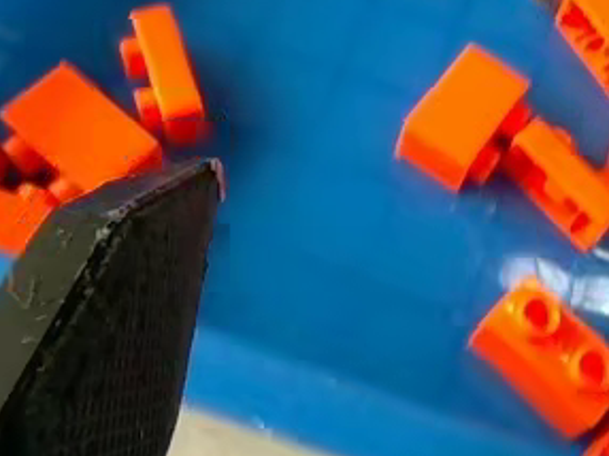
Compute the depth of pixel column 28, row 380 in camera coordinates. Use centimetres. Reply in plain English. 6.5 cm or so.
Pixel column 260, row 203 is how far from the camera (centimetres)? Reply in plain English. 19.1 cm or so.
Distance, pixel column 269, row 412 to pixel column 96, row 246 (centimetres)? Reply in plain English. It comes to 5.6 cm.
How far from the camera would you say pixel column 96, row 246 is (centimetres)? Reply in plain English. Pixel column 96, row 246 sits about 7.5 cm away.
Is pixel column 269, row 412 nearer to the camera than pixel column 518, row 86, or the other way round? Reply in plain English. Closer: pixel column 269, row 412
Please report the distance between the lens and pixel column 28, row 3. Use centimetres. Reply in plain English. Approximately 20.7 cm.
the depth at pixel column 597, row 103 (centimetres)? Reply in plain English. Roughly 20.6 cm from the viewpoint.
